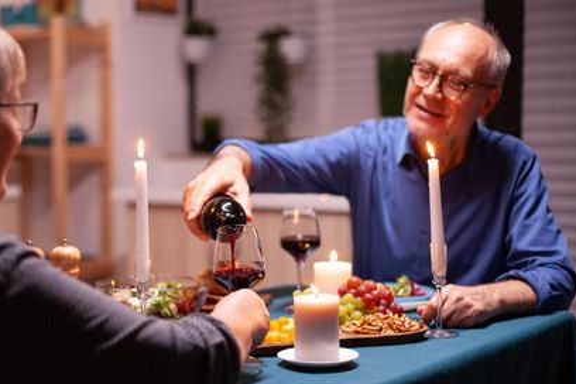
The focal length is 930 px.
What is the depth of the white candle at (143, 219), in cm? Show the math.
Edges: (141, 138), (143, 283)
Physical span ~ 25.6 cm
Apparent span = sqrt((143 - 141)**2 + (283 - 138)**2) = 145 px
Depth = focal length * physical span / apparent span = 930 * 25.6 / 145 = 164.2 cm
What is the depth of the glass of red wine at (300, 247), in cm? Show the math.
Edges: (300, 208), (300, 290)
Physical span ~ 19.8 cm
Apparent span = 290 - 208 = 82 px
Depth = focal length * physical span / apparent span = 930 * 19.8 / 82 = 224.6 cm
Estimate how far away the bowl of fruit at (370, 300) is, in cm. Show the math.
Edges: (339, 310), (403, 311)
Physical span ~ 12.9 cm
Apparent span = sqrt((403 - 339)**2 + (311 - 310)**2) = 64 px
Depth = focal length * physical span / apparent span = 930 * 12.9 / 64 = 187.5 cm
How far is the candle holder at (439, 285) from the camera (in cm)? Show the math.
Edges: (432, 246), (442, 338)
Physical span ~ 18.6 cm
Apparent span = sqrt((442 - 432)**2 + (338 - 246)**2) = 93 px
Depth = focal length * physical span / apparent span = 930 * 18.6 / 93 = 186.0 cm
